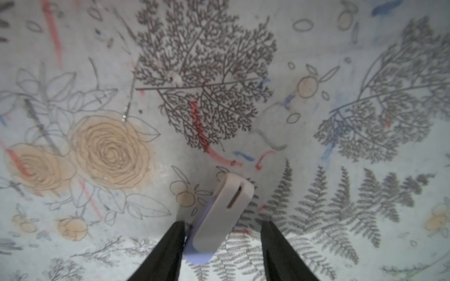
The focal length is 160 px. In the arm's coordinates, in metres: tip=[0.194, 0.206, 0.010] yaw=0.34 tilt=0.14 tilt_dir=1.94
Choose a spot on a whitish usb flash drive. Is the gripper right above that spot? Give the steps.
Whitish usb flash drive: at (228, 202)
Where the gripper would land: (223, 230)
Error right in the image ~ 0.002 m
Error up in the image ~ 0.025 m
Image right, in the arm's axes = (cos(yaw), sin(yaw)) = (cos(0.34), sin(0.34)) = (0.943, 0.333)
Image up, in the arm's axes = (-sin(yaw), cos(yaw)) = (-0.333, 0.943)
Move = error right * image right + error up * image up = 0.002 * (0.943, 0.333) + 0.025 * (-0.333, 0.943) = (-0.006, 0.024) m
Target = tip + move = (0.194, 0.206) + (-0.006, 0.024) = (0.188, 0.230) m
Distance to move = sqrt((-0.006)**2 + 0.024**2) = 0.025 m
Lined up (within 0.02 m)? 0.025 >= 0.02, so no
